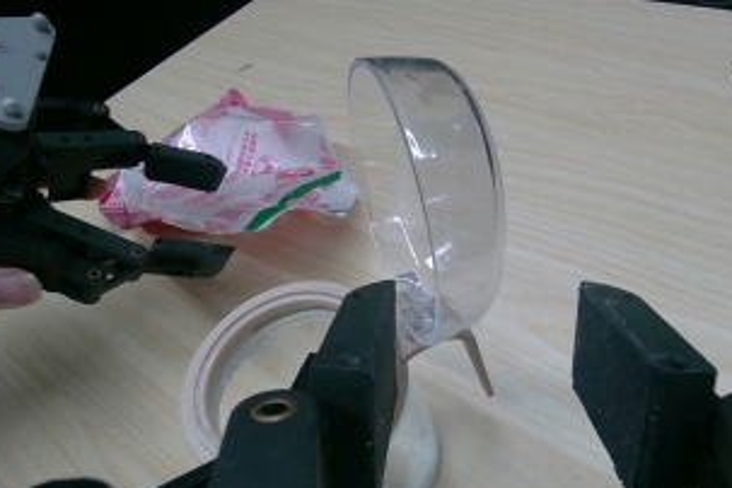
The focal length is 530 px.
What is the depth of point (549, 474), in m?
0.236
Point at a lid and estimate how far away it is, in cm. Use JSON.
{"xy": [426, 172], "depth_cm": 11.9}
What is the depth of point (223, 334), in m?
0.197
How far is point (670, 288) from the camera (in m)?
0.284
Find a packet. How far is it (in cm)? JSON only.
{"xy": [269, 143], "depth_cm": 34.5}
